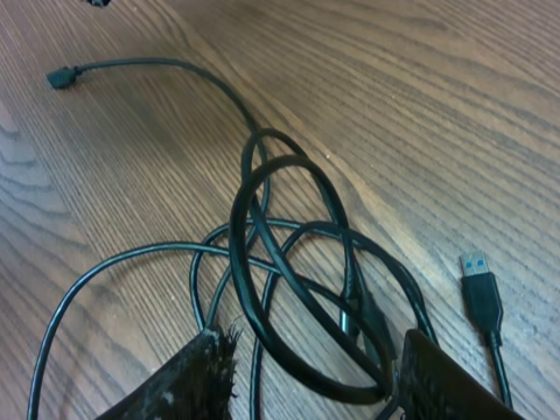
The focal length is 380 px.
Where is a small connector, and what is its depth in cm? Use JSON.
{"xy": [63, 76], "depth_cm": 30.7}
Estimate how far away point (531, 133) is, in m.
0.22
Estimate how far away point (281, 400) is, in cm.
20.3
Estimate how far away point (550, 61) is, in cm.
23.5
